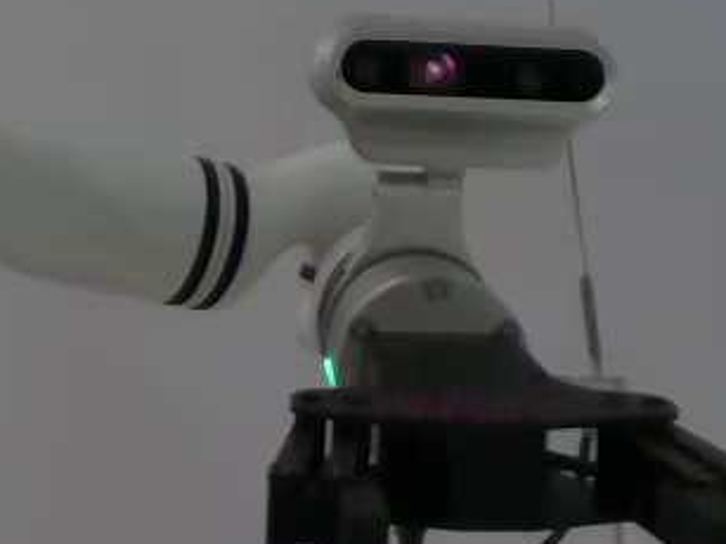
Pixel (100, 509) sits 0.74m from the camera.
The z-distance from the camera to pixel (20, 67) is 0.75m.
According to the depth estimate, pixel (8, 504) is 0.75m from the camera.
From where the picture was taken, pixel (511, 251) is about 0.73m away.
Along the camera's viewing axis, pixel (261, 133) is 0.74m out.
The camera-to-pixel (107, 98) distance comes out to 0.75m.
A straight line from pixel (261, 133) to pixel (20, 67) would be 0.13m long.
